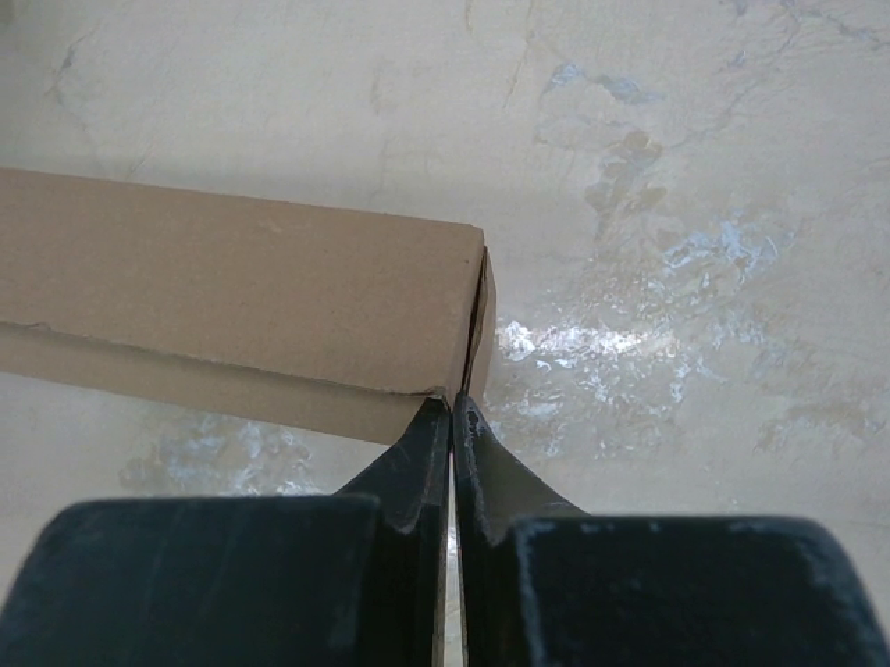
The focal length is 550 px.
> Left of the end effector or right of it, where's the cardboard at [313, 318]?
Left
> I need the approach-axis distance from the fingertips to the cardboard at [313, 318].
15 millimeters
